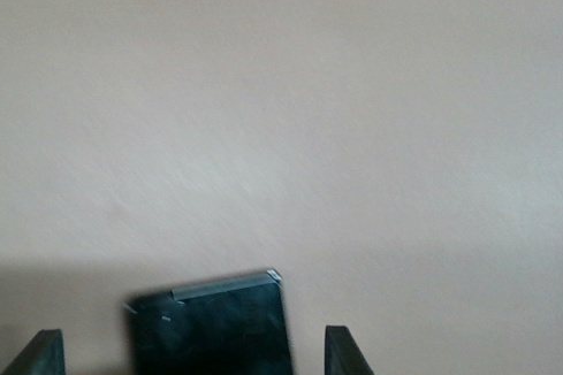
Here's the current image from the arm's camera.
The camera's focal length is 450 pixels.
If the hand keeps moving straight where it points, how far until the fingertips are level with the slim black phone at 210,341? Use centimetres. 3.7 centimetres.
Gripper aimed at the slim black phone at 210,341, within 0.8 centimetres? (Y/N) N
